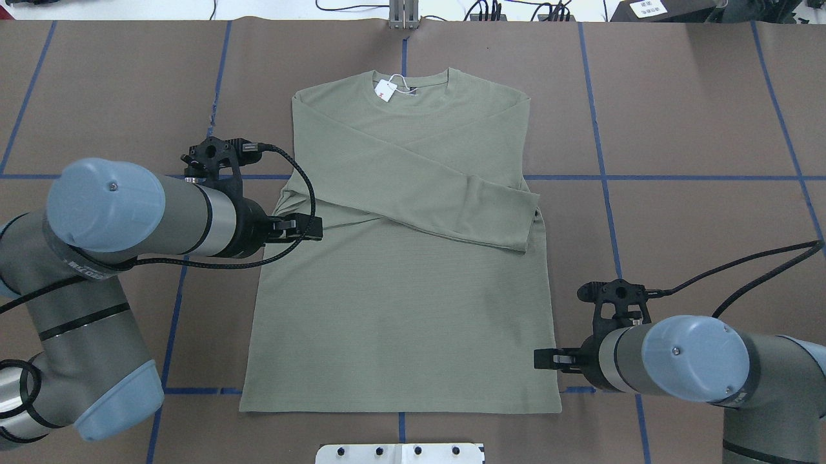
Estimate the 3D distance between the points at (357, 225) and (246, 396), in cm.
34.8
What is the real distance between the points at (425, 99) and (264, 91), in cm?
34.8
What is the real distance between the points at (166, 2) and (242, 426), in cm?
110.3
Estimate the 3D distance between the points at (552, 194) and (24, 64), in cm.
116.0
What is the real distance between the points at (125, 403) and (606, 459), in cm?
68.4
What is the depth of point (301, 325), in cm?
79.1
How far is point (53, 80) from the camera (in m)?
0.98
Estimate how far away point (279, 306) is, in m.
0.80
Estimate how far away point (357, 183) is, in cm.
88.6
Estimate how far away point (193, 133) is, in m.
0.93
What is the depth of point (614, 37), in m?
1.03
